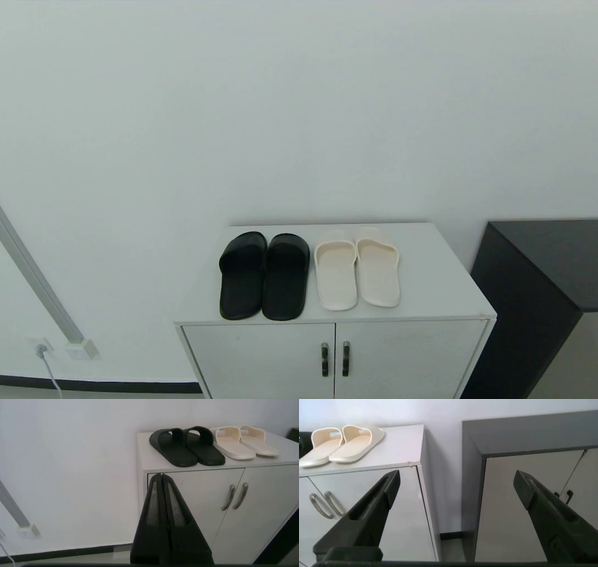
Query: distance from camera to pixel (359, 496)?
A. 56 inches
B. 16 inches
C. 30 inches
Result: B.
